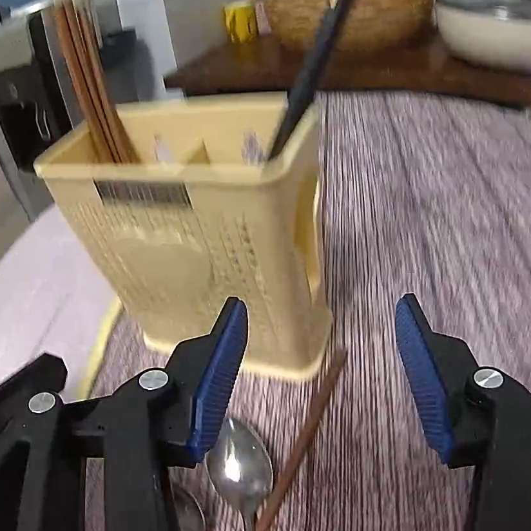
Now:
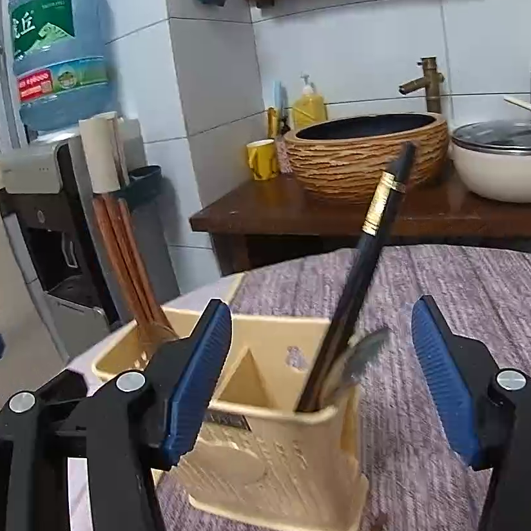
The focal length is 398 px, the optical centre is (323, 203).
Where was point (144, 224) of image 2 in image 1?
[117, 84]
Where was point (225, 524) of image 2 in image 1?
hidden
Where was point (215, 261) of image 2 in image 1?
hidden
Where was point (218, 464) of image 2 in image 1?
[164, 271]
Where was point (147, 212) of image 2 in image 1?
[120, 73]
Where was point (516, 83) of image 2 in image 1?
out of view
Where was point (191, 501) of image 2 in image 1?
[146, 340]
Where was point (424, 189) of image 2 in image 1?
[404, 48]
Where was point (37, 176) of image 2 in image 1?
[8, 49]
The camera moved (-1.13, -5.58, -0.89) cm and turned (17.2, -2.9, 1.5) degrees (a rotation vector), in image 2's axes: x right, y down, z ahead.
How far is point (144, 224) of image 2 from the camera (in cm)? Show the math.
In image 1: (117, 84)
Lens distortion: too large to triangulate
Depth ≈ 99.2 cm
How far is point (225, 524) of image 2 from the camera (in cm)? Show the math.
In image 1: hidden, so can't triangulate
Depth ≈ 21.8 cm
